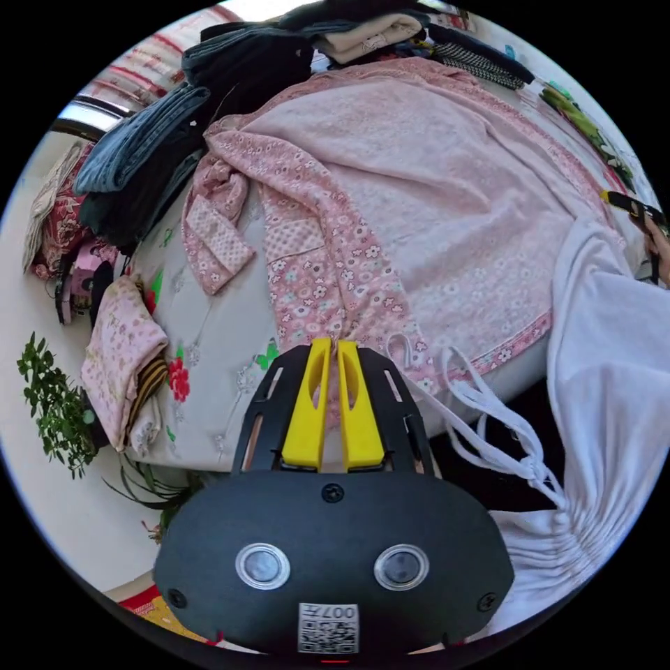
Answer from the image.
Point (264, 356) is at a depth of 23.4 centimeters.
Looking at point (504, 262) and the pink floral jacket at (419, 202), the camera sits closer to point (504, 262).
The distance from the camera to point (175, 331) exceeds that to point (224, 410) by 4.0 centimeters.
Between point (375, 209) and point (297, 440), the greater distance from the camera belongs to point (375, 209).
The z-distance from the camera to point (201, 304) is 27.1 centimeters.
